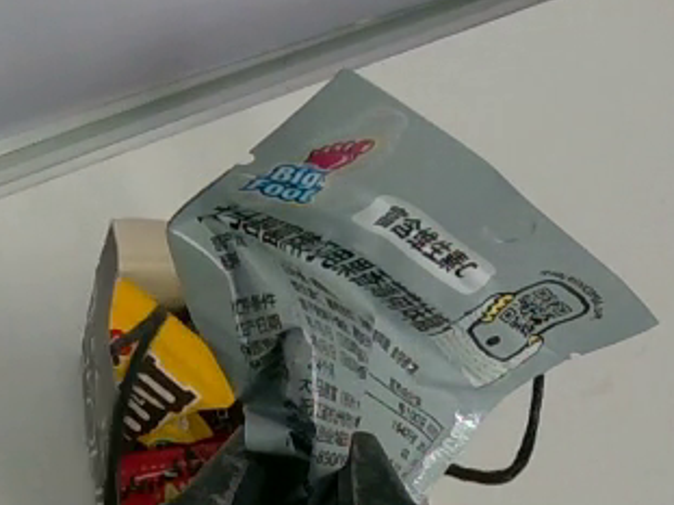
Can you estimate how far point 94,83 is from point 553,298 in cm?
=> 41.8 centimetres
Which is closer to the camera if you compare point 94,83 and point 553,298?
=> point 553,298
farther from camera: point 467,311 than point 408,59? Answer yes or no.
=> no
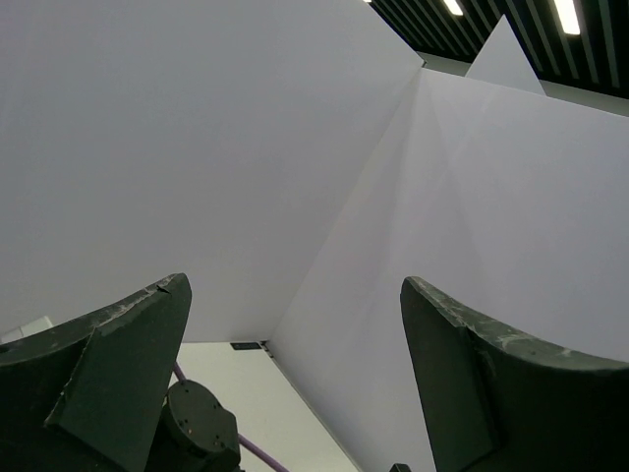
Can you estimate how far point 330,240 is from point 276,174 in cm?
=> 30.8 centimetres
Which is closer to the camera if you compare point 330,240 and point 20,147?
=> point 20,147
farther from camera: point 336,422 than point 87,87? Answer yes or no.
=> yes
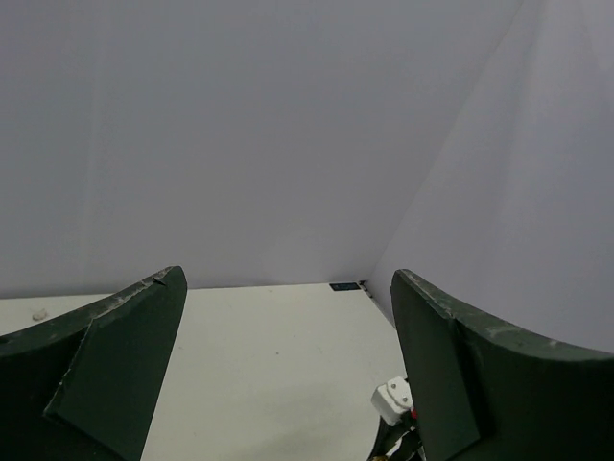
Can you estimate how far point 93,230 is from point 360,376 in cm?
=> 64.1 centimetres
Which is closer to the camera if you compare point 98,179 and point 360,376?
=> point 98,179
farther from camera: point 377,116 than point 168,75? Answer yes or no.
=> yes
